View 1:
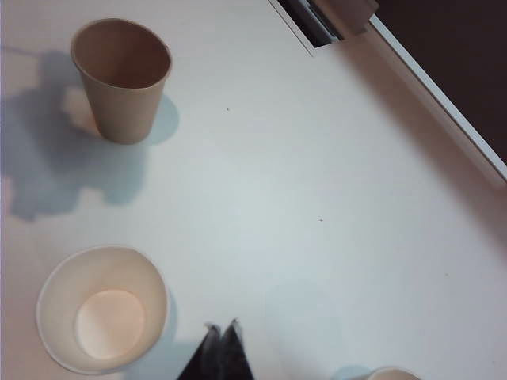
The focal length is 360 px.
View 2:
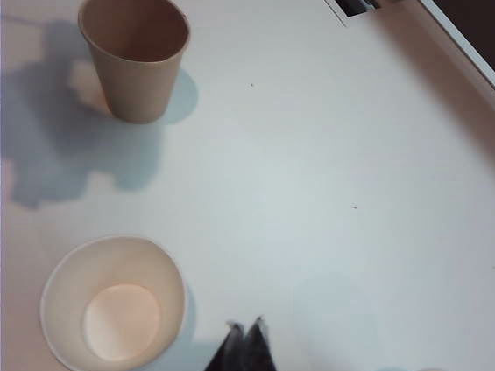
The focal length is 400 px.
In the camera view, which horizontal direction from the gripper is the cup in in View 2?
left
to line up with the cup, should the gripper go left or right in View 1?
left
